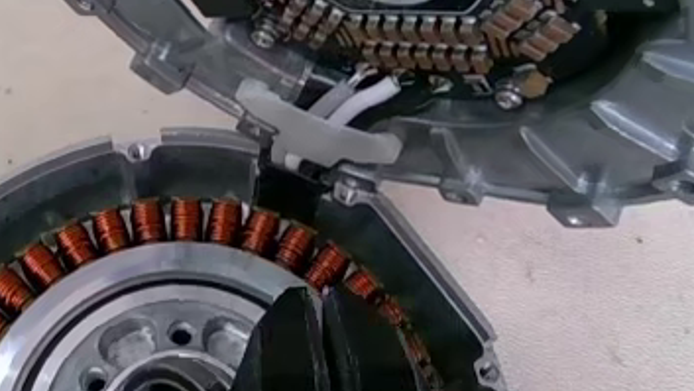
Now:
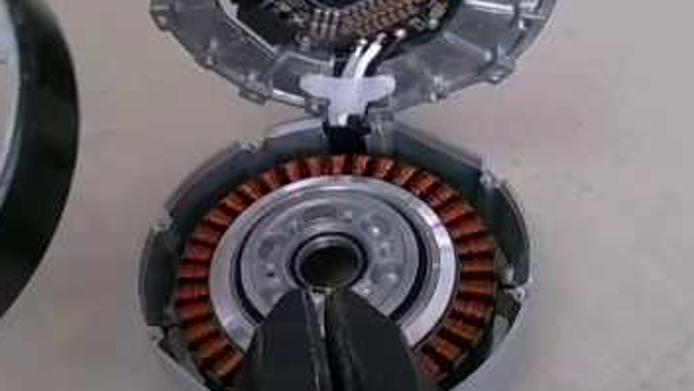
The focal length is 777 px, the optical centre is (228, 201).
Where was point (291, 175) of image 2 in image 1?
[182, 226]
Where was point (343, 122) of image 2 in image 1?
[291, 165]
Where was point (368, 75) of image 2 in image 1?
[357, 126]
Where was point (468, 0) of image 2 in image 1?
[601, 104]
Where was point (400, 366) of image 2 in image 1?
on the gripper
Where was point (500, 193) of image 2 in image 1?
out of view
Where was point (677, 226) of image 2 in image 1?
out of view
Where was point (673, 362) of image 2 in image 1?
out of view
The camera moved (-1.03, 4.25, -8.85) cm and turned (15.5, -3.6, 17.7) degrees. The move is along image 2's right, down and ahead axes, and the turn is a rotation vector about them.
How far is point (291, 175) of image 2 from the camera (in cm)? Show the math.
In image 1: (182, 226)
Lens distortion: small
With the camera's turn undone = (182, 226) rotated by (-15.5, 3.6, -17.7) degrees = (273, 446)
Shift in y = 446 - 175 = 271 px
Pixels from centre = 446 - 201 = 245 px
Depth = (focal length * move down - pixels from centre * move ahead) / shift = (777 * 4.25 - 245 * (-8.85)) / 271 = (3302.25 - (-2168.25)) / 271 = 5470.5 / 271 = 20.2 cm
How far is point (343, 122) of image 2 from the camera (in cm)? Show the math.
In image 1: (291, 165)
Lens distortion: small
With the camera's turn undone = (291, 165) rotated by (-15.5, 3.6, -17.7) degrees = (360, 349)
Shift in y = 349 - 122 = 227 px
Pixels from centre = 349 - 201 = 148 px
Depth = (focal length * move down - pixels from centre * move ahead) / shift = (777 * 4.25 - 148 * (-8.85)) / 227 = (3302.25 - (-1309.8)) / 227 = 4612.05 / 227 = 20.3 cm
